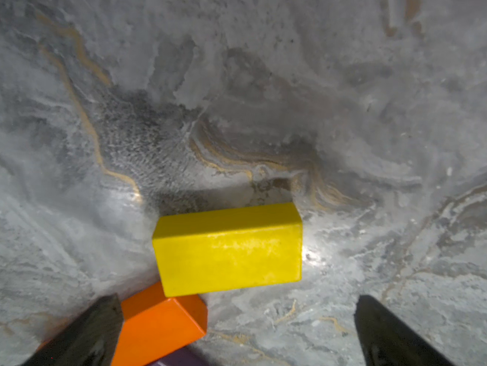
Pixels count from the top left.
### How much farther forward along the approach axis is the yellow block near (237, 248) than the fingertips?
1.4 centimetres in the pointing direction.

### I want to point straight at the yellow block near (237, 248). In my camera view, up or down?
Direction: up.

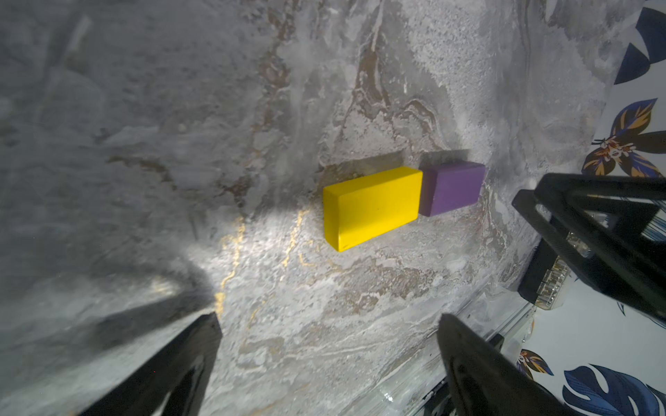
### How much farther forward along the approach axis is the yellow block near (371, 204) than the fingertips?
4.3 centimetres in the pointing direction.

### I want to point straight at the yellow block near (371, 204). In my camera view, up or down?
Direction: up.

